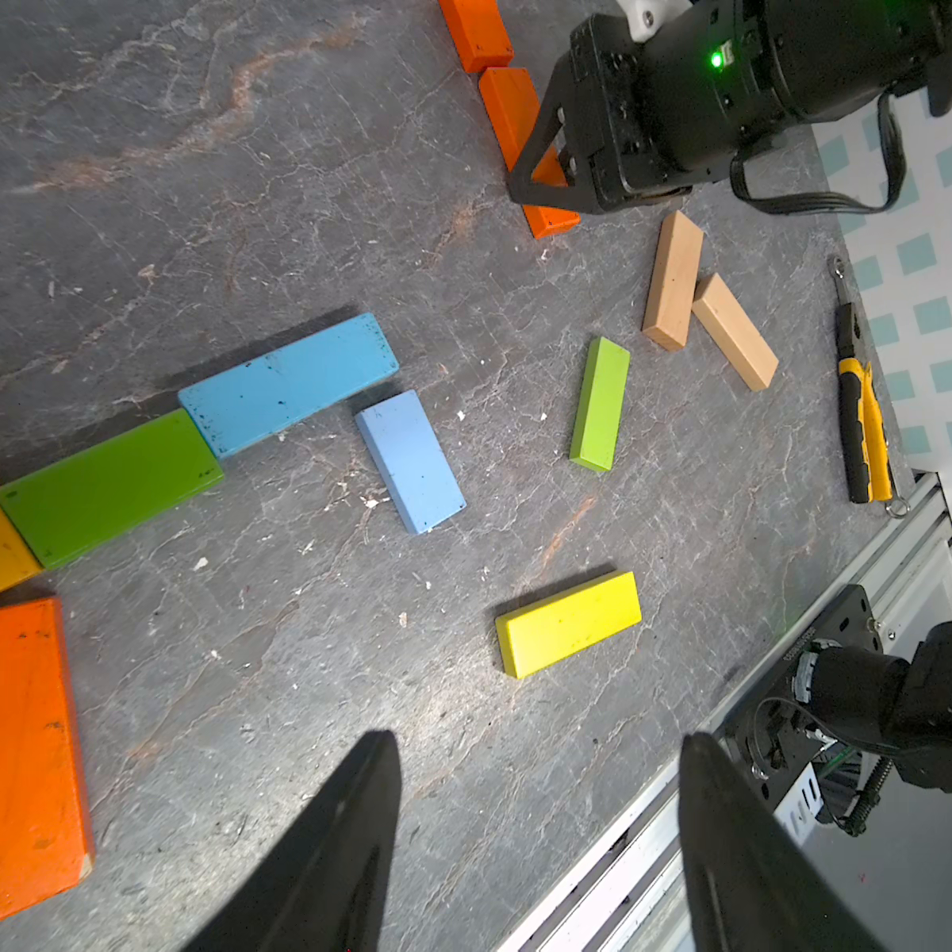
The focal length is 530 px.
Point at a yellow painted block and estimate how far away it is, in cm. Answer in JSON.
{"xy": [557, 626], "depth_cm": 28.3}
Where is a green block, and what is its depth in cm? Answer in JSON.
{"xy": [102, 490], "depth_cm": 18.8}
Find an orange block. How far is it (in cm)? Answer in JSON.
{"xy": [1, 656], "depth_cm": 17.0}
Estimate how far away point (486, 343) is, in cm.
29.6
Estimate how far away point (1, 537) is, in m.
0.17
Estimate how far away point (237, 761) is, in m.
0.21
